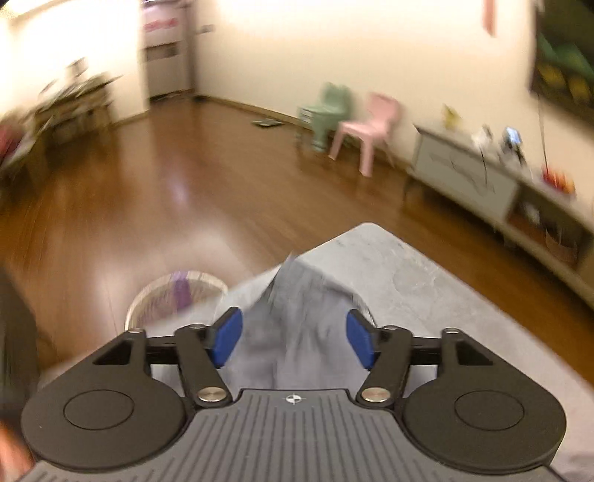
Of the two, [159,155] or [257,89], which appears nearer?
[159,155]

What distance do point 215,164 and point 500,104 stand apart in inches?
75.76

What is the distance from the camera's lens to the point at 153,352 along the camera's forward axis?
0.255 ft

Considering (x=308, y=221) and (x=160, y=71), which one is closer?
(x=308, y=221)

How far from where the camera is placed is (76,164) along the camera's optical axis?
217.9cm

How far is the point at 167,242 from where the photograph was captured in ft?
4.170

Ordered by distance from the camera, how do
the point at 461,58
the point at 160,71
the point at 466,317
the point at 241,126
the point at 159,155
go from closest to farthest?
the point at 466,317 < the point at 461,58 < the point at 159,155 < the point at 241,126 < the point at 160,71

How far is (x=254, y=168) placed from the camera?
1.842 metres

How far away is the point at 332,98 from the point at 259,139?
0.726 meters

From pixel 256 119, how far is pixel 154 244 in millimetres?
2023

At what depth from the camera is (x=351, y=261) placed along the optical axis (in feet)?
1.613

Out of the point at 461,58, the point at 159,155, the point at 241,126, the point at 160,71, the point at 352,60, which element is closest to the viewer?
the point at 461,58

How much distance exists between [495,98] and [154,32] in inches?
170.13

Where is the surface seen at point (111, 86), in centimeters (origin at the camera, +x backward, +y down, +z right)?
(-255.8, -214.6, -241.0)

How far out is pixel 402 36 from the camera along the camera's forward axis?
4.299ft

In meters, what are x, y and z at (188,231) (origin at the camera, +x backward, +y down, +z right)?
(-1.330, -0.094, -0.542)

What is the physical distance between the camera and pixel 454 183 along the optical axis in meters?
1.239

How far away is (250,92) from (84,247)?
2.543 meters

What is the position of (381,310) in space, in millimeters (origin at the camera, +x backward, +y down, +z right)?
(-410, 94, 132)

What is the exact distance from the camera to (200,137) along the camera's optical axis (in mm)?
2395

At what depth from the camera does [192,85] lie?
373.4cm

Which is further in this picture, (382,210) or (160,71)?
(160,71)

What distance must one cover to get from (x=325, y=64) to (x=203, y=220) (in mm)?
1639
